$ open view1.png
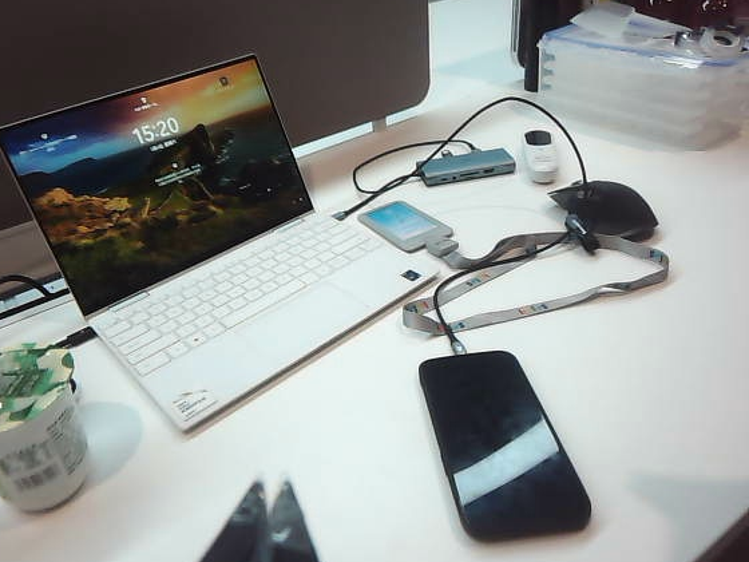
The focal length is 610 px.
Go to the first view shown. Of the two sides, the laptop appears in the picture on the left.
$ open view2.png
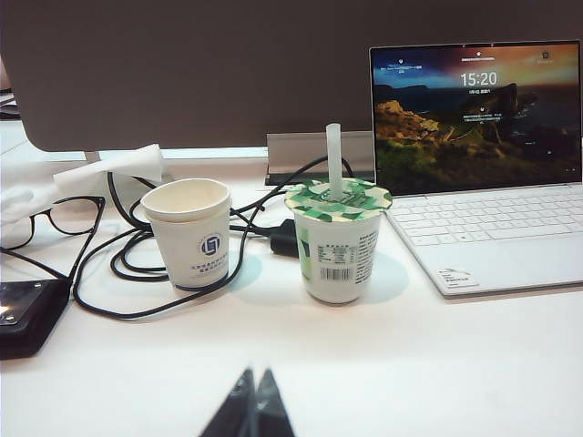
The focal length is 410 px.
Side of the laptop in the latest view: right.
